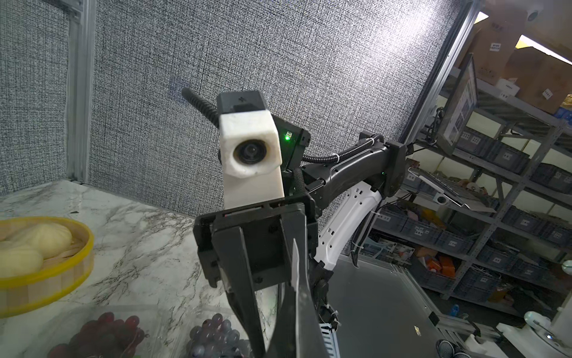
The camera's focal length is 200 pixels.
you're the gripper. is the red grape box at x=92, y=331 less than 20 cm from your fingertips?
No
How much farther forward along the tool axis is the ribbed black hose at x=350, y=152 than the fingertips? Answer in a sentence.
It's 26.9 cm.
The ribbed black hose at x=350, y=152, left or right of the fingertips, and how much? Tell me briefly.
Looks like 10.1 cm to the right.
